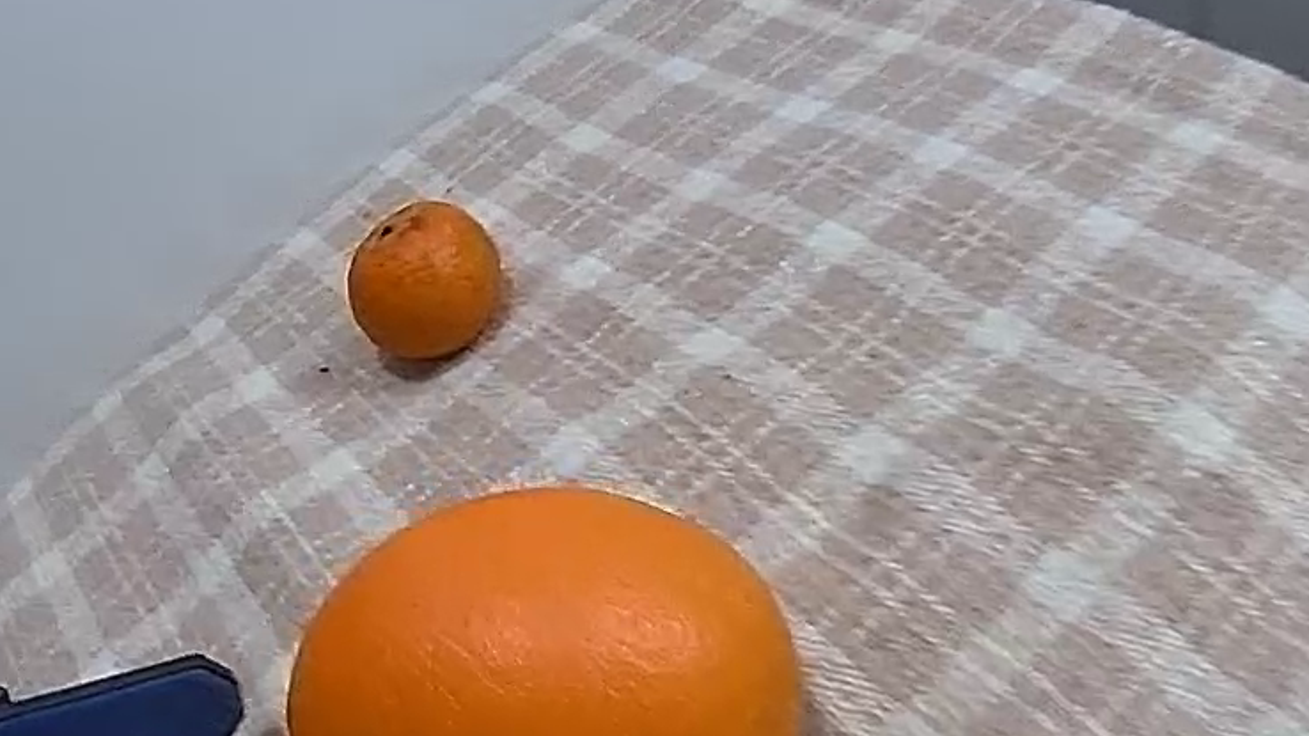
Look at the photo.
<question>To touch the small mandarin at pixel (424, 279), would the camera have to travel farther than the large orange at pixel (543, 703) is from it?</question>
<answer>Yes.</answer>
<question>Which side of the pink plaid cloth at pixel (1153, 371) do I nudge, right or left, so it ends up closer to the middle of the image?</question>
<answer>Right.</answer>
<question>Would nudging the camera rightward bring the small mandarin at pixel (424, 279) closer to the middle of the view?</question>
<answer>No.</answer>
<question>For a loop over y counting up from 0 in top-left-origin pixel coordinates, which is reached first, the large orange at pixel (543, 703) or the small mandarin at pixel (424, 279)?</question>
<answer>The small mandarin.</answer>
